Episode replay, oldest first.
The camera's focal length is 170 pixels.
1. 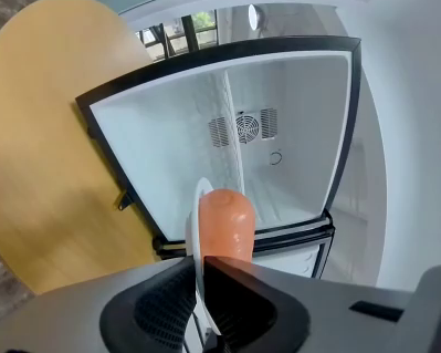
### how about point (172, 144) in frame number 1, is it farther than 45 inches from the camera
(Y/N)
N

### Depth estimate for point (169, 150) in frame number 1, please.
19.2 inches

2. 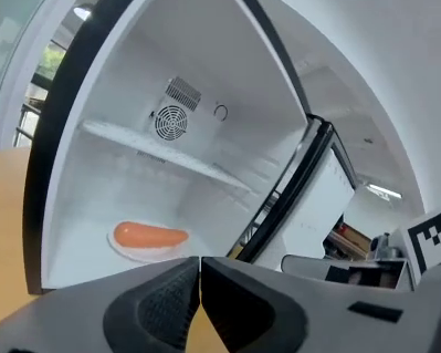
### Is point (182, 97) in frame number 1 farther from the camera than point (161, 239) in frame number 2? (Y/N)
Y

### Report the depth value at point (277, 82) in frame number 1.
15.6 inches

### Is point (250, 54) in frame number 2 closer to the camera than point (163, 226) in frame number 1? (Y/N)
Y

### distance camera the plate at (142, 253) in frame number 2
11.2 inches

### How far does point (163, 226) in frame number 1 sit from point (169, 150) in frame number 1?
9.0 inches

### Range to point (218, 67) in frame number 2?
10.9 inches

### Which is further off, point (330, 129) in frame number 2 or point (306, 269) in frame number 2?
Point (330, 129) in frame number 2

